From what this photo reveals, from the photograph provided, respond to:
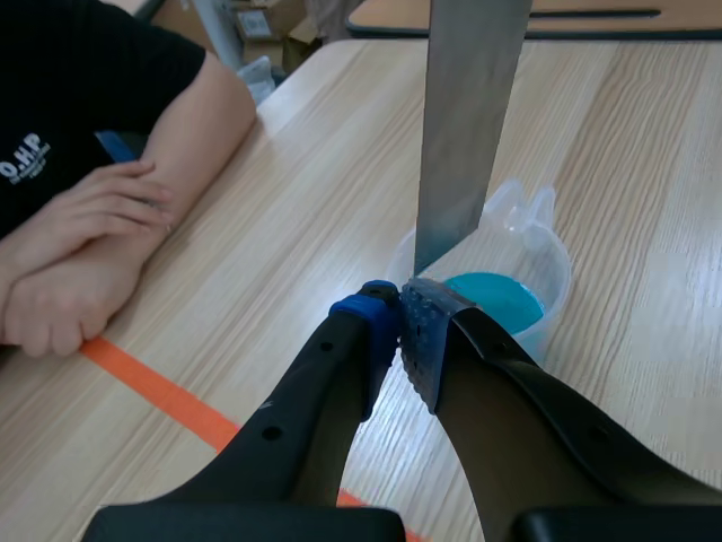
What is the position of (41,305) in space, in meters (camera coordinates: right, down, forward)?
(-0.262, 0.020, 0.357)

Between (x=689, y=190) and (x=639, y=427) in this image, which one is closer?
(x=639, y=427)

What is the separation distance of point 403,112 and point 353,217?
16.5cm

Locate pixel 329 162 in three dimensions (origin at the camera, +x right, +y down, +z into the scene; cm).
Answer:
(-3.6, -12.4, 46.6)

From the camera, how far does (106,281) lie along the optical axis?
0.381 metres

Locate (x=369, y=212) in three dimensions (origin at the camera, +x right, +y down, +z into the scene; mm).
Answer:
(5, -61, 404)

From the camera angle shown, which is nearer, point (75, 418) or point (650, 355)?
point (650, 355)

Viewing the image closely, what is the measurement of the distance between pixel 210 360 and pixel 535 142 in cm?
34.2

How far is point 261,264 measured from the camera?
39.5 cm

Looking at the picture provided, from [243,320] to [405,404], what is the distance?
154 mm

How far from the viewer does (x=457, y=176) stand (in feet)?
0.544

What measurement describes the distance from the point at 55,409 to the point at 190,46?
397 mm

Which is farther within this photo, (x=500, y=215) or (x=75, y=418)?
(x=75, y=418)

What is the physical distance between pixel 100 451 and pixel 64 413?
0.057 metres

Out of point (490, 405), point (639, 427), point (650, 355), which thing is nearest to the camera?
point (490, 405)

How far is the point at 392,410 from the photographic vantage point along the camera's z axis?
0.928 feet

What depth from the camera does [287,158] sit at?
0.490 m

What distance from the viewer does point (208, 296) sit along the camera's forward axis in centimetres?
38.7

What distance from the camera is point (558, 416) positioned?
6.8 centimetres

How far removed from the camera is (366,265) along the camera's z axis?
1.195 feet

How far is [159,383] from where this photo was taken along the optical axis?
0.342m

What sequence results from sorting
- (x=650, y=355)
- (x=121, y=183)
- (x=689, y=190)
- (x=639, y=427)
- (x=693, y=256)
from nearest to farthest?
(x=639, y=427) < (x=650, y=355) < (x=693, y=256) < (x=689, y=190) < (x=121, y=183)

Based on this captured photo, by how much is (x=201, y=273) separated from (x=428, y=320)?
352 millimetres
